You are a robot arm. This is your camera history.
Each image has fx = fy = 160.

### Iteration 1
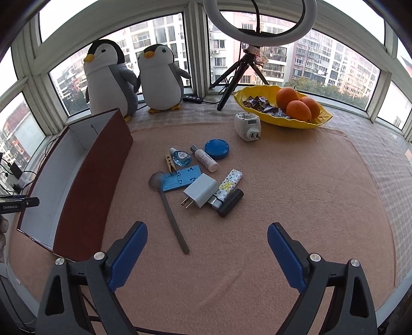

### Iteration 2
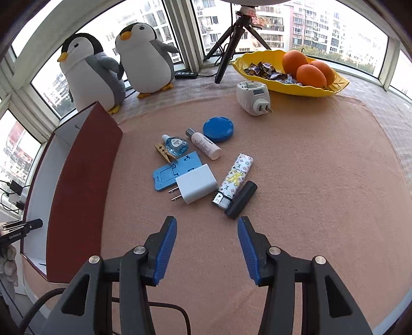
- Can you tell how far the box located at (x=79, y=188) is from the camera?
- roughly 180mm
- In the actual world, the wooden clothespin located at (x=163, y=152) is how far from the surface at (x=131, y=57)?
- roughly 274mm
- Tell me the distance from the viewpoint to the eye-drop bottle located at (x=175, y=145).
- roughly 239mm
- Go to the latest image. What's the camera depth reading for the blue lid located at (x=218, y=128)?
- roughly 246mm
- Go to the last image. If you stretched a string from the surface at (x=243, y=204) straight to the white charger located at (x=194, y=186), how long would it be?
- roughly 63mm
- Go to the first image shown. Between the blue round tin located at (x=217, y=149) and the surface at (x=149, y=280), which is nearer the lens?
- the surface at (x=149, y=280)
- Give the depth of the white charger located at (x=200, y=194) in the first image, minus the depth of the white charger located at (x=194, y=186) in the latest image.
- 48mm
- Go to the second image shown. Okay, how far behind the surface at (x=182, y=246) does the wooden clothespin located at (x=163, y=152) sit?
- roughly 56mm
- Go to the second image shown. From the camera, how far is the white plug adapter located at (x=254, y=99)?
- roughly 232mm
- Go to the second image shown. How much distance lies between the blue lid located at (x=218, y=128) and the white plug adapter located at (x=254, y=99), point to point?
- roughly 80mm
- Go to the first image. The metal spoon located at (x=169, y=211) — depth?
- roughly 251mm
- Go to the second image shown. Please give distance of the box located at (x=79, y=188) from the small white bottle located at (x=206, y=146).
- roughly 202mm
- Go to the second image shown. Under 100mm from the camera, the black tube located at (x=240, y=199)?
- no
